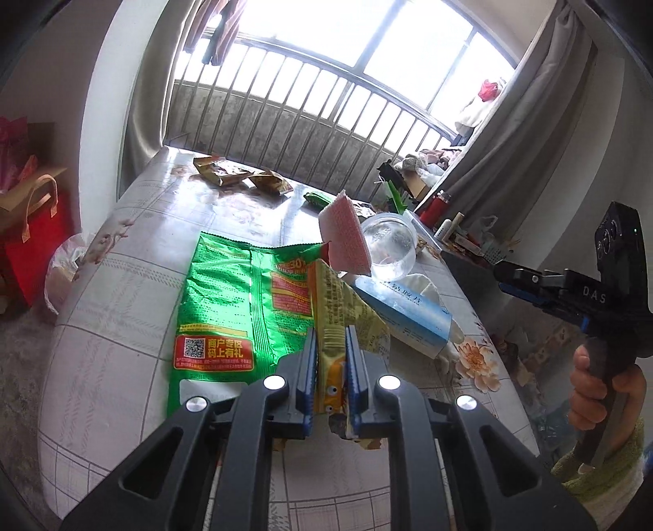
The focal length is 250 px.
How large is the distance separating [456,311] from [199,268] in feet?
1.380

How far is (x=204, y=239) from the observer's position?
268mm

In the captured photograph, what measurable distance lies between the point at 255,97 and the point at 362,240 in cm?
191.9

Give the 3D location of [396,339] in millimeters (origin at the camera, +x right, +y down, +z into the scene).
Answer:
(86, 78, 292)

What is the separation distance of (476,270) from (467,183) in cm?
44.5

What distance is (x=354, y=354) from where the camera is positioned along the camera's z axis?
94mm

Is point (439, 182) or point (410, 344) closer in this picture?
point (410, 344)

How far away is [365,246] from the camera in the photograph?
250 mm

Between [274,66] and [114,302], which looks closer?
[114,302]

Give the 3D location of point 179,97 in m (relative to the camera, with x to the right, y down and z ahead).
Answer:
(-1.161, -1.412, 1.364)

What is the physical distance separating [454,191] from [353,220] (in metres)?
1.105

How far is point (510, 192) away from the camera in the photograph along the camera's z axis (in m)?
1.100

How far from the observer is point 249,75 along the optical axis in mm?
1382

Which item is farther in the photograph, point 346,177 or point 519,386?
point 346,177

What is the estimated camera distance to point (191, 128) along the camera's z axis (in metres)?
1.573

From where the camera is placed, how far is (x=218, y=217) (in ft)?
1.075

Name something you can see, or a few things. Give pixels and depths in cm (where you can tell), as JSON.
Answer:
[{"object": "big green snack bag", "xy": [229, 310], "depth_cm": 20.5}, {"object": "pink sponge", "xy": [345, 241], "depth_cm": 25.6}, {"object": "clear plastic cup", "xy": [389, 251]}, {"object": "yellow snack wrapper", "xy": [335, 322], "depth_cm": 11.8}, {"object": "blue medicine box", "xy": [403, 314], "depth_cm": 26.0}, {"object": "table", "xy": [122, 326], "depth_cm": 15.2}]

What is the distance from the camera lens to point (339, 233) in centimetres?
25.7
